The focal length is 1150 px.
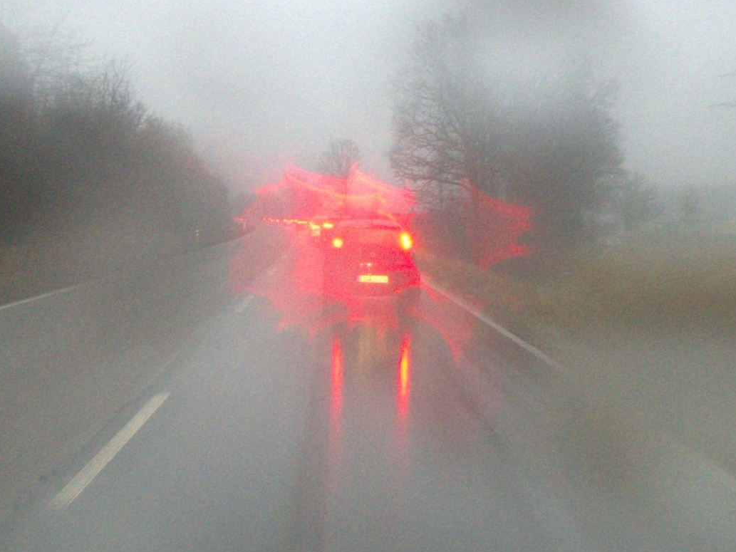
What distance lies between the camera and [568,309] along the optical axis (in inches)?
663

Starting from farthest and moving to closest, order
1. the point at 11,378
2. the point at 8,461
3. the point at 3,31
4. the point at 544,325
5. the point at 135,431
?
1. the point at 3,31
2. the point at 544,325
3. the point at 11,378
4. the point at 135,431
5. the point at 8,461

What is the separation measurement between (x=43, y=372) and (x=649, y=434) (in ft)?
19.1

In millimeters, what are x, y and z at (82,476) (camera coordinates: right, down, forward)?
(-1667, 1109, 6779)

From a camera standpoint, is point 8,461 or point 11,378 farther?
point 11,378

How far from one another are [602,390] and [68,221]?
33.2m

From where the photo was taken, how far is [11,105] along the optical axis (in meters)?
40.0

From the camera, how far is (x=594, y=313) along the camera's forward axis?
15.7 metres

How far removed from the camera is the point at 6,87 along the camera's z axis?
40.4 meters

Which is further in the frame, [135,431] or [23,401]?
[23,401]

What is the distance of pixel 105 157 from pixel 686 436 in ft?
157

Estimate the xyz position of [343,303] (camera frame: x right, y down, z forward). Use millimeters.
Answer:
(-386, 427, 18537)

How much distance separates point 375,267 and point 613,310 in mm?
3793

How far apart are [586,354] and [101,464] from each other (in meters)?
6.92

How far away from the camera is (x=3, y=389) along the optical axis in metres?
9.73

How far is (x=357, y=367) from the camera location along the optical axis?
1851 cm

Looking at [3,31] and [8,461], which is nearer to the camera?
[8,461]

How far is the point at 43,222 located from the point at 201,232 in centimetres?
1876

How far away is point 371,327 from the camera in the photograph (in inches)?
730

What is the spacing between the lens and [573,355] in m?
13.3

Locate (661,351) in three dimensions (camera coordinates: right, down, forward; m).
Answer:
(3.56, 0.87, 14.01)

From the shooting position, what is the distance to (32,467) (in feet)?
23.6

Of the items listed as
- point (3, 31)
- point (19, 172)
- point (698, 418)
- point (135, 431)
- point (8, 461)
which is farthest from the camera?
point (3, 31)
